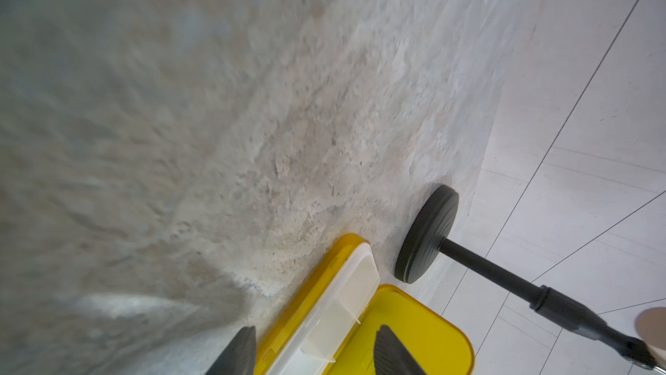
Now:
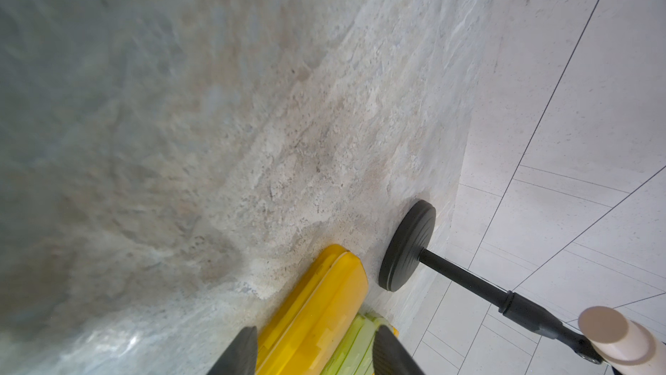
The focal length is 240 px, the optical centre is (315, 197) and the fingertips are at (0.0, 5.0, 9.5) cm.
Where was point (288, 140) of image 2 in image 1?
[297, 100]
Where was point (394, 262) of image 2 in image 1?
[412, 253]
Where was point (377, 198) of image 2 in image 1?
[398, 181]
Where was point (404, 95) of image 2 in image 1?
[436, 55]
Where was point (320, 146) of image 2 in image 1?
[337, 112]
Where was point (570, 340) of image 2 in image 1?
[615, 342]
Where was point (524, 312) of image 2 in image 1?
[561, 309]
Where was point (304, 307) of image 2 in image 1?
[316, 304]
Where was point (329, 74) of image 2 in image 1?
[350, 12]
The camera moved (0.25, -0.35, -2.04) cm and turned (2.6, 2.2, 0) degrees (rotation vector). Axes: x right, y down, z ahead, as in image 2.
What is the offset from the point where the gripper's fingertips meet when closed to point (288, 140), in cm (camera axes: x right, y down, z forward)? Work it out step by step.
In image 1: (297, 100)
Lens distortion: small
Corrected for the turn = (297, 100) rotated by (-2.6, -2.2, 0) degrees = (288, 112)
Disparity in y = 112 - 140 = -28 px
Pixels from centre = 112 - 197 = -85 px
Depth = (focal length * move down - pixels from centre * move ahead) / disparity = (240 * (-0.35) - (-85) * (-2.04)) / (-28) = (-84 - 173.4) / (-28) = -257.4 / (-28) = 9.2 cm
Right of the camera = (x - centre x) * depth / focal length = (288 - 315) * 9.2 / 240 = -1.0 cm
Down from the camera = (y - centre y) * depth / focal length = (140 - 197) * 9.2 / 240 = -2.2 cm
Offset = (right, down, depth) - fingertips = (-1.0, -2.2, 9.2) - (0.0, 5.0, 9.5) = (-1.0, -7.2, -0.3) cm
Would closing now pinch that exact spot? no
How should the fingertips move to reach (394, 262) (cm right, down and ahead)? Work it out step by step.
In image 1: (412, 253)
Lens distortion: small
Corrected for the turn = (412, 253) rotated by (-2.6, -2.2, 0) degrees = (402, 264)
Disparity in x = 402 - 394 = 8 px, too small to triangulate
Estimated depth ~ 25.7 cm
Right of the camera ~ 8.4 cm
Down from the camera ~ 6.5 cm
Offset = (right, down, depth) - fingertips = (8.4, 6.5, 25.7) - (0.0, 5.0, 9.5) = (8.4, 1.5, 16.2) cm
Would closing now pinch that exact spot? no
